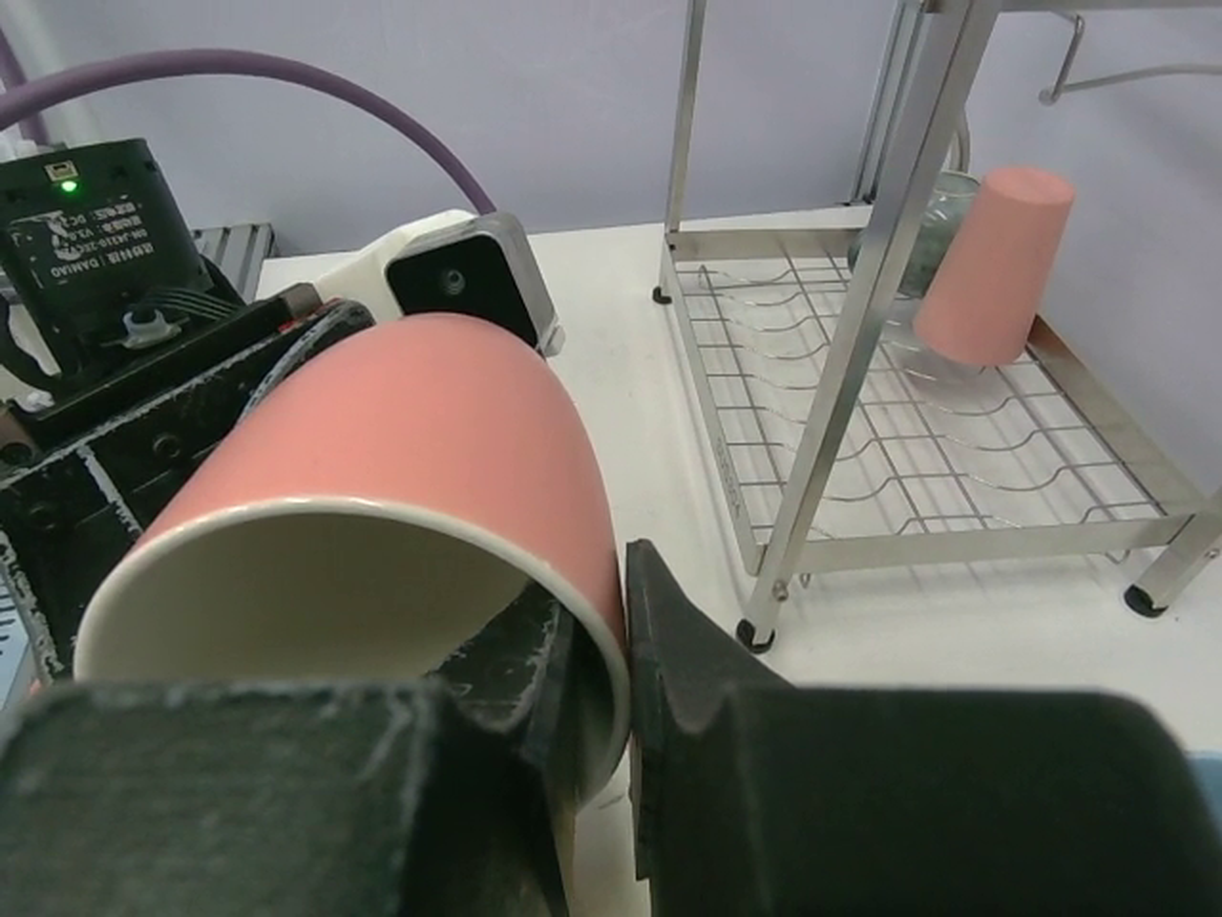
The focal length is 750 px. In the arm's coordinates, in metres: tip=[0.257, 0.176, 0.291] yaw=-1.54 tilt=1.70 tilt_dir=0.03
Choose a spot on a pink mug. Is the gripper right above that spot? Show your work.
Pink mug: pixel (413, 478)
Where the gripper would land: (606, 551)
Error right in the image ≈ -0.027 m
Error up in the image ≈ -0.025 m, ignoring height (the point only appears above the landing spot because of the viewpoint)
Image right, in the arm's axes = (cos(yaw), sin(yaw)) = (cos(-1.54), sin(-1.54)) = (0.031, -1.000)
Image up, in the arm's axes = (-sin(yaw), cos(yaw)) = (1.000, 0.031)
Move = error right · image right + error up · image up = -0.027 · (0.031, -1.000) + (-0.025) · (1.000, 0.031) = (-0.026, 0.026) m
New position = tip + move = (0.257, 0.176) + (-0.026, 0.026) = (0.231, 0.202) m
Distance to move = √((-0.026)² + 0.026²) = 0.037 m
Lined up (within 0.02 m)? 0.037 ≥ 0.02, so no
